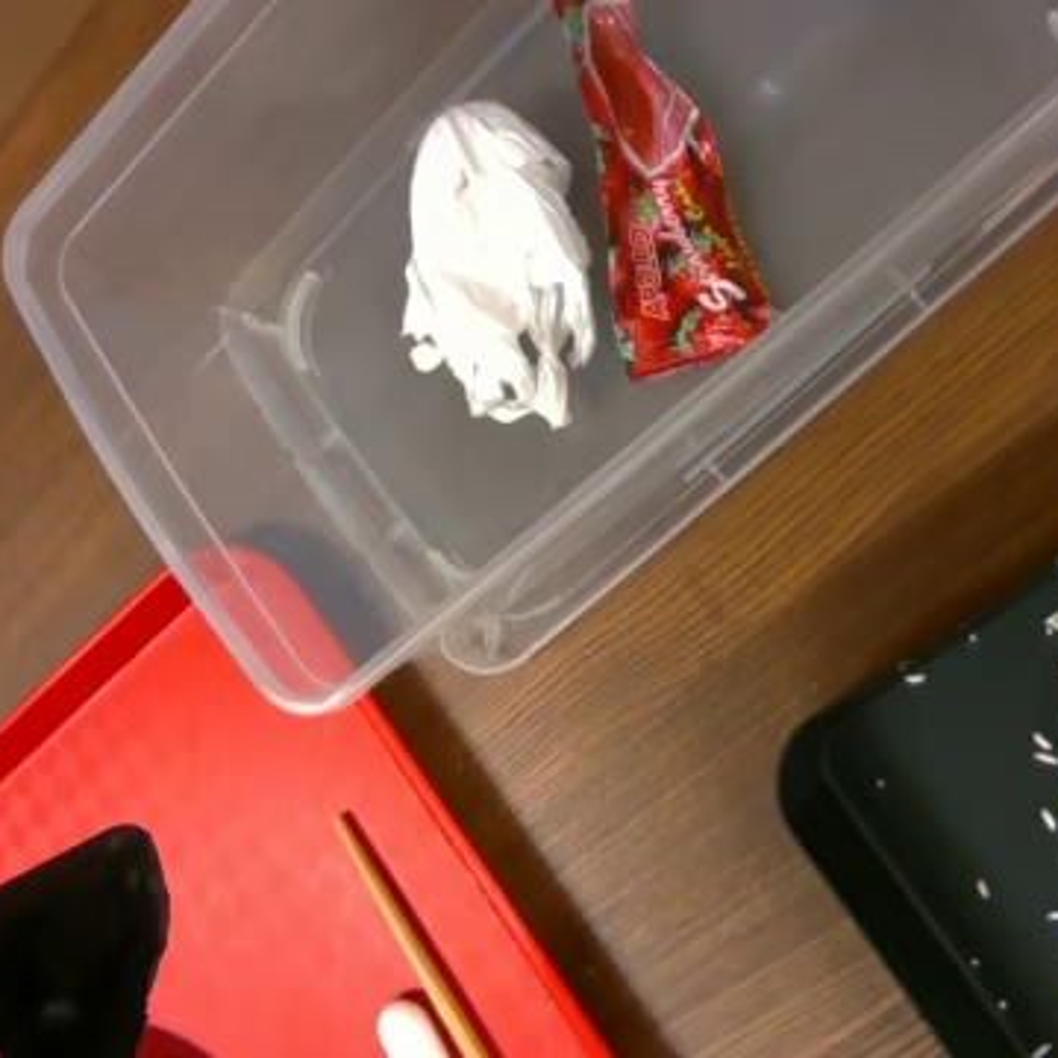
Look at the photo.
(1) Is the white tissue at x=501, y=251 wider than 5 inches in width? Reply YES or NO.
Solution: NO.
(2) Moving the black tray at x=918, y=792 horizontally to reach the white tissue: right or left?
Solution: Left.
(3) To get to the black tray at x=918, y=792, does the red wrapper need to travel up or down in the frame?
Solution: Down.
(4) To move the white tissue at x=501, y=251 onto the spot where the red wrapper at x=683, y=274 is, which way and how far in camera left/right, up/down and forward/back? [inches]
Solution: Right by 2.3 inches / down by 0.4 inches / back by 0.4 inches.
